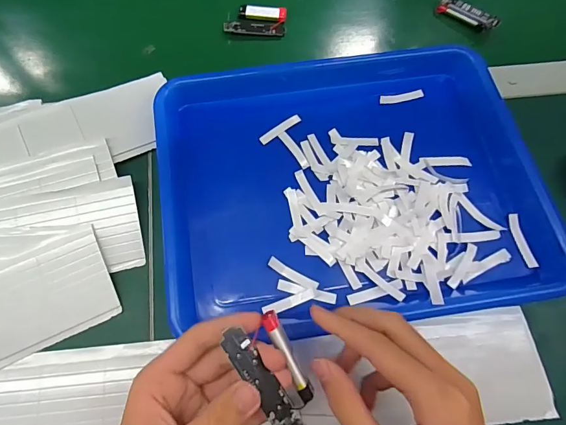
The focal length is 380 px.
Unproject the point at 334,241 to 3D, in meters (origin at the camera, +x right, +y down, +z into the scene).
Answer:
(0.043, 0.024, 0.349)

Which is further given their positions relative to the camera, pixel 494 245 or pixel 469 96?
pixel 469 96

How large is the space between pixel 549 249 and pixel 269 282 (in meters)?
0.24

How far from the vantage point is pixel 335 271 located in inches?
13.46

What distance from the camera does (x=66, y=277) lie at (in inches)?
12.05

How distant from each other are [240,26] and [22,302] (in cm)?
35.1

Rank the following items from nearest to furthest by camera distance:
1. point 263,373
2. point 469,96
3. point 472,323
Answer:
point 263,373
point 472,323
point 469,96

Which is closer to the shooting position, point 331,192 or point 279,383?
point 279,383

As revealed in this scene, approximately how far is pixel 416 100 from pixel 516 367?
0.816ft

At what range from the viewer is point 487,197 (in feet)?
1.25

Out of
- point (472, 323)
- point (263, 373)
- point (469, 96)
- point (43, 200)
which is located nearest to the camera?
point (263, 373)

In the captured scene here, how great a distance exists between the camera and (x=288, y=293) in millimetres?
333

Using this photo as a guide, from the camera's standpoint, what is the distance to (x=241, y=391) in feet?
0.76

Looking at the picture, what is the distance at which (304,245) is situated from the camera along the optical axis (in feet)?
1.13

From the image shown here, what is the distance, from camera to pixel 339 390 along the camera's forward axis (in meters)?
0.25

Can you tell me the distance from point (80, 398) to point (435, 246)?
0.31 meters

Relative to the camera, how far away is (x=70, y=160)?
32.7 cm

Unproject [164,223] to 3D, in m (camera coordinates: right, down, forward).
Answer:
(-0.099, 0.009, 0.315)

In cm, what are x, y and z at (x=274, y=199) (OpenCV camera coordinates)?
(-0.9, -1.3, 35.6)

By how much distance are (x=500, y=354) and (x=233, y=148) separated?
28.1 centimetres

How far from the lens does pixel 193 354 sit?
0.834ft

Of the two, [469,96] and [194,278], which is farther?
[469,96]

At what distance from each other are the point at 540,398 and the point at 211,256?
0.28 meters
